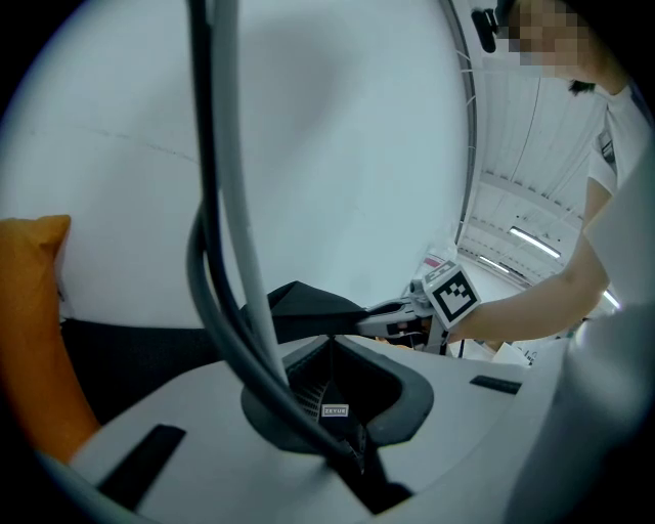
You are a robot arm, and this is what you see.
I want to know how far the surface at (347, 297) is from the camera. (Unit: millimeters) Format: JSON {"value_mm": 616}
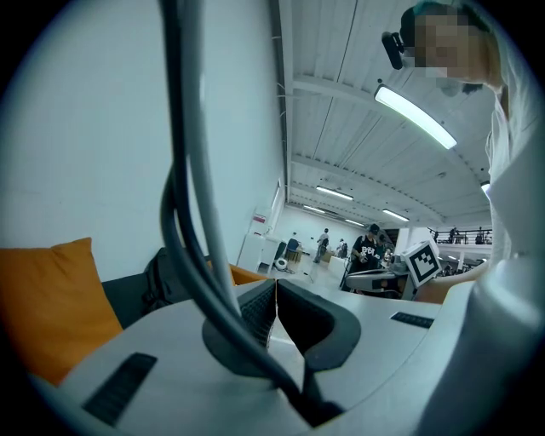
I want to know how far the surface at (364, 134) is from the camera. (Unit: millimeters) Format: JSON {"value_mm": 1598}
